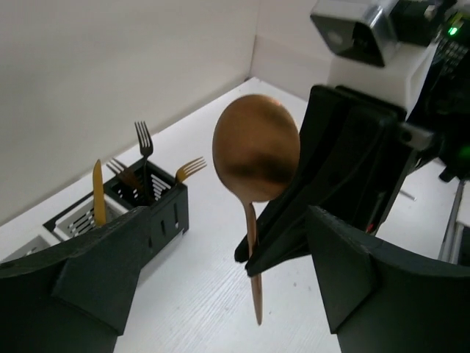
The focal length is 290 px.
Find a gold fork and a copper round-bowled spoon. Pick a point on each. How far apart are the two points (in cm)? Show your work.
Gold fork: pixel (196, 165), depth ≈ 46.1 cm
Copper round-bowled spoon: pixel (257, 141), depth ≈ 14.6 cm
Difference across the image ≈ 7.6 cm
Depth difference = 46.1 - 14.6 = 31.5 cm
Total distance = √(difference across the image² + depth difference²) = √(7.6² + 31.5²) = 32.4 cm
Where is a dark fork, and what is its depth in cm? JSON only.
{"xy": [145, 143], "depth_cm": 49.7}
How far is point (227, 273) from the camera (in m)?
0.519
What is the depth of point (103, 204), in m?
0.441
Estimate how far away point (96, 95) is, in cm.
56.1
